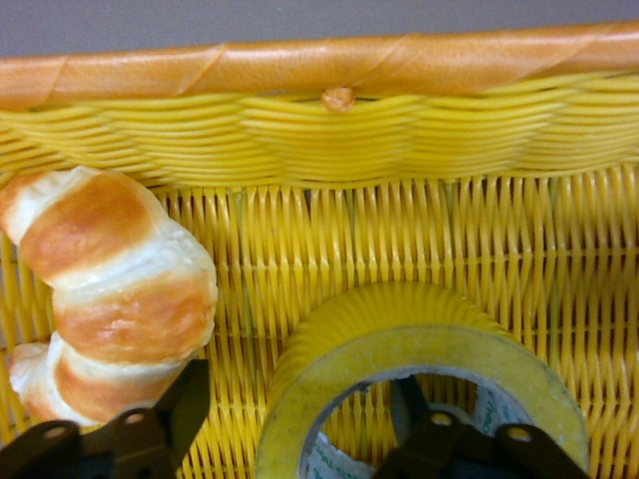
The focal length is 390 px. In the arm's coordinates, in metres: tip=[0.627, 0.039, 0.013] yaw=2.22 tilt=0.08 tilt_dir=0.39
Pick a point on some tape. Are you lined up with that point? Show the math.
Tape: pixel (399, 344)
Going straight down, the gripper lands at: (298, 390)
Gap right in the picture ≈ 0.036 m
Gap up in the picture ≈ 0.036 m
Picture right, in the arm's axes = (cos(yaw), sin(yaw)) = (cos(2.22), sin(2.22)) = (-0.605, 0.797)
Picture up, in the arm's axes = (-sin(yaw), cos(yaw)) = (-0.797, -0.605)
Move = gap right × picture right + gap up × picture up = 0.036 × (-0.605, 0.797) + 0.036 × (-0.797, -0.605) = (-0.050, 0.007) m
New position = tip + move = (0.627, 0.039) + (-0.050, 0.007) = (0.577, 0.046) m
Length of the move = √((-0.050)² + 0.007²) = 0.050 m
Lined up (within 0.02 m)? 0.050 ≥ 0.02, so no
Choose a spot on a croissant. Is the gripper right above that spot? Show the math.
Croissant: pixel (109, 299)
Going straight down, the gripper lands at: (298, 390)
Gap right in the picture ≈ -0.055 m
Gap up in the picture ≈ 0.052 m
Picture right, in the arm's axes = (cos(yaw), sin(yaw)) = (cos(2.22), sin(2.22)) = (-0.605, 0.797)
Picture up, in the arm's axes = (-sin(yaw), cos(yaw)) = (-0.797, -0.605)
Move = gap right × picture right + gap up × picture up = -0.055 × (-0.605, 0.797) + 0.052 × (-0.797, -0.605) = (-0.008, -0.075) m
New position = tip + move = (0.627, 0.039) + (-0.008, -0.075) = (0.619, -0.036) m
Length of the move = √((-0.008)² + (-0.075)²) = 0.075 m
Lined up (within 0.02 m)? 0.075 ≥ 0.02, so no
